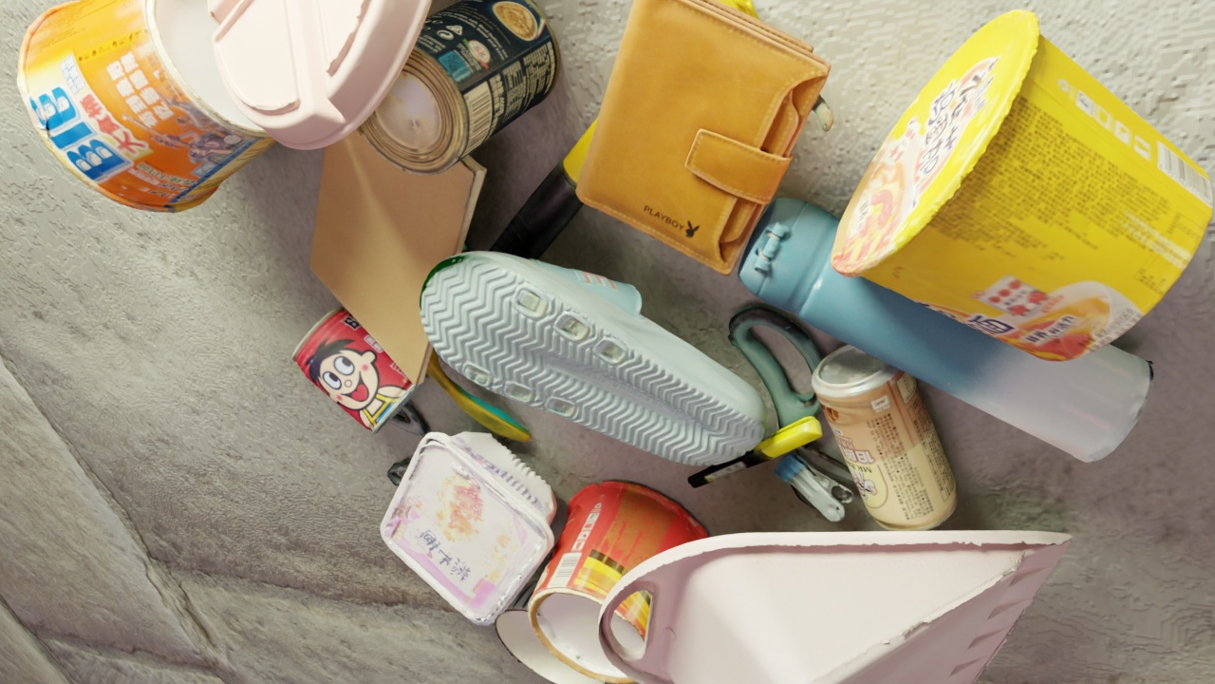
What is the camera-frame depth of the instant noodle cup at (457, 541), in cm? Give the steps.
Edges: (408, 465), (537, 570)
Physical size across the line of sight ≈ 14.4 cm
Size in the image = √((537 − 408)² + (570 − 465)²) = 166 px
Focal length ≈ 870 px
Depth = focal length × physical size ÷ size in the image = 870 × 14.4 ÷ 166 = 75.5 cm
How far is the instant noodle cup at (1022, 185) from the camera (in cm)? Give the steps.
Edges: (1049, 40), (837, 272)
Physical size across the line of sight ≈ 14.6 cm
Size in the image = √((1049 − 837)² + (272 − 40)²) = 314 px
Depth = focal length × physical size ÷ size in the image = 870 × 14.6 ÷ 314 = 40.5 cm
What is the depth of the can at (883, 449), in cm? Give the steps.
Edges: (846, 344), (928, 529)
Physical size across the line of sight ≈ 12.6 cm
Size in the image = √((928 − 846)² + (529 − 344)²) = 202 px
Depth = focal length × physical size ÷ size in the image = 870 × 12.6 ÷ 202 = 54.3 cm
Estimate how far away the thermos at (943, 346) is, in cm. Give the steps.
Edges: (749, 242), (1137, 423)
Physical size across the line of sight ≈ 23.9 cm
Size in the image = √((1137 − 749)² + (423 − 242)²) = 428 px
Depth = focal length × physical size ÷ size in the image = 870 × 23.9 ÷ 428 = 48.6 cm
